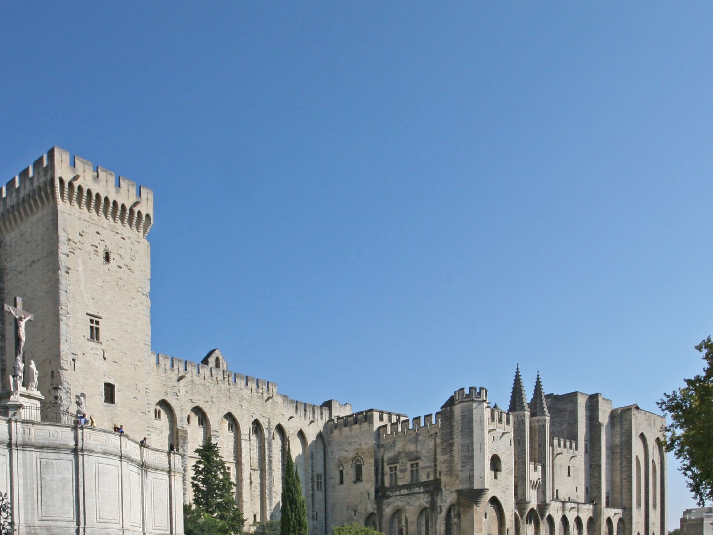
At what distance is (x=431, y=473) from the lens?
178 ft

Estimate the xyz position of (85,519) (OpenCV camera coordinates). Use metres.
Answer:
(-7.95, 7.40, 27.25)

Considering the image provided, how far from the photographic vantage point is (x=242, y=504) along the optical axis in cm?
5033

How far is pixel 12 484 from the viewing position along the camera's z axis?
2602 centimetres

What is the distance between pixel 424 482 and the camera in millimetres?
53776

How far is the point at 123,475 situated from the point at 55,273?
13108 mm

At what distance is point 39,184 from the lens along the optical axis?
40.9m

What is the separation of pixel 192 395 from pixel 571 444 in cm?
2750

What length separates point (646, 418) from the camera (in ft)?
223

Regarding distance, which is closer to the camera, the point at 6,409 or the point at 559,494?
the point at 6,409

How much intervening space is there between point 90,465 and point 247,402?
24.3 metres

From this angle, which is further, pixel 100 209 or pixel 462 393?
pixel 462 393

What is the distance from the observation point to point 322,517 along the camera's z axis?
5800cm

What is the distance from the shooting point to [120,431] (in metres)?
29.9

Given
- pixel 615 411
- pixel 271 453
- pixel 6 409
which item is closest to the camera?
pixel 6 409

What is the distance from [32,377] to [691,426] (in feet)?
71.2

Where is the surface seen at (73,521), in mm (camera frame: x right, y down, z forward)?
(-8237, 7383, 27030)

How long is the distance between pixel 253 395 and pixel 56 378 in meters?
16.2

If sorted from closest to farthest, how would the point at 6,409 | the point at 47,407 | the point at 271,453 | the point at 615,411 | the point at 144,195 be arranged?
the point at 6,409
the point at 47,407
the point at 144,195
the point at 271,453
the point at 615,411

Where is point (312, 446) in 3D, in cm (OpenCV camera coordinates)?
(-274, 1106, 5778)

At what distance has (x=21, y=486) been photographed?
26.3 meters

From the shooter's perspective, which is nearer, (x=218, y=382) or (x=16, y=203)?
(x=16, y=203)

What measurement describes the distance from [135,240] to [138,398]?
7447 mm
